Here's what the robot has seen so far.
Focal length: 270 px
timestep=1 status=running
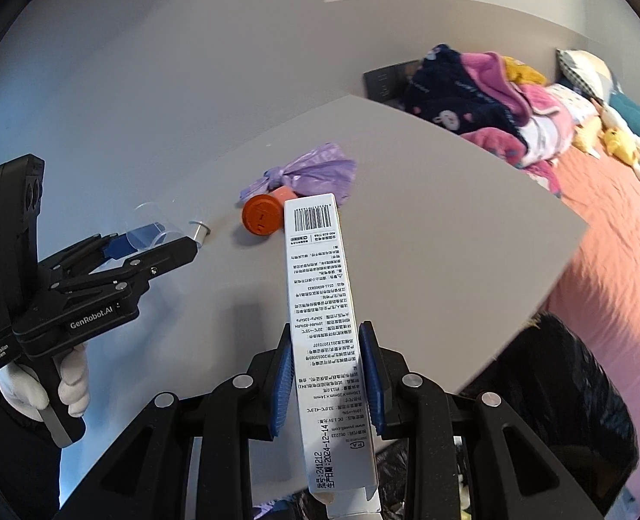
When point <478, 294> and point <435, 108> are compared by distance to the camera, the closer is point <478, 294>.
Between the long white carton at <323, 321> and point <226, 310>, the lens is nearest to the long white carton at <323, 321>.
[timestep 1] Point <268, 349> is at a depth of 0.22m.
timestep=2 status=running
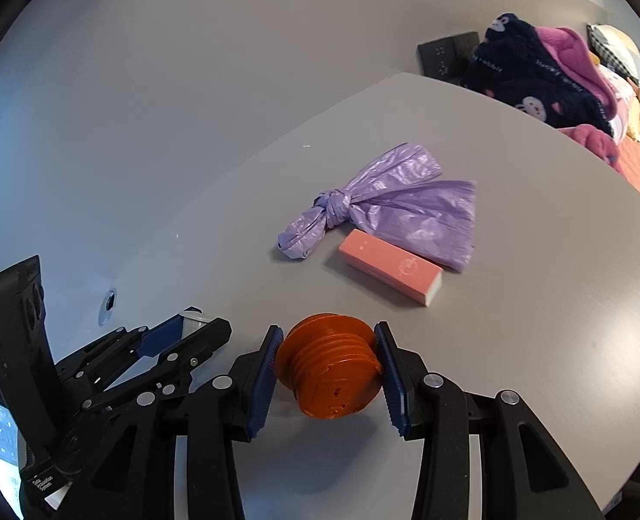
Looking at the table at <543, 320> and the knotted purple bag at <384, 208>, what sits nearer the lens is the table.
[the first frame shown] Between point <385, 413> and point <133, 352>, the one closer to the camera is point <385, 413>.
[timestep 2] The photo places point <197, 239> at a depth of 0.28m.
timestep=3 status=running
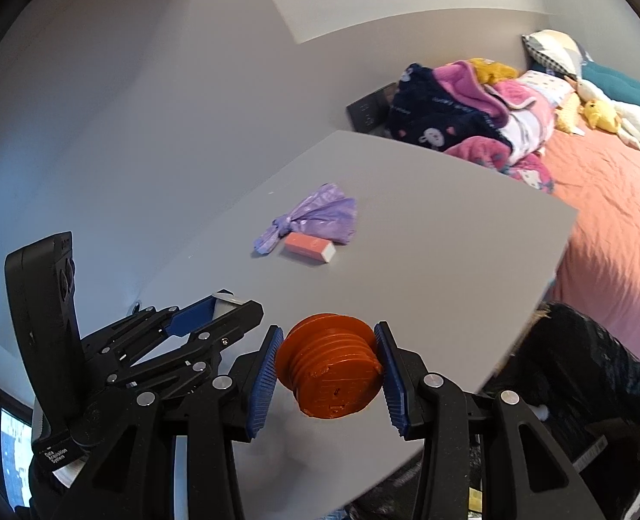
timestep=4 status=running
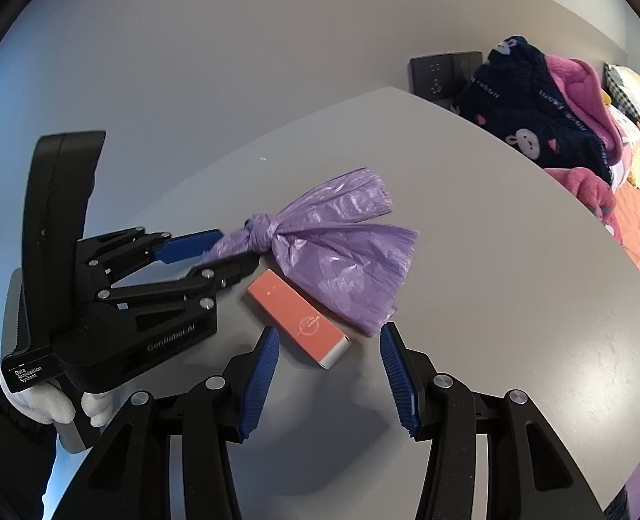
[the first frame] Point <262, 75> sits 0.39m from the camera.
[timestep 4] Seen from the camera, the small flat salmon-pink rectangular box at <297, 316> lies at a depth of 0.14m.
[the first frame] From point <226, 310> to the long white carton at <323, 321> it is 0.17m.
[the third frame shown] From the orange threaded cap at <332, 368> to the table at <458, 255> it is 0.22m.
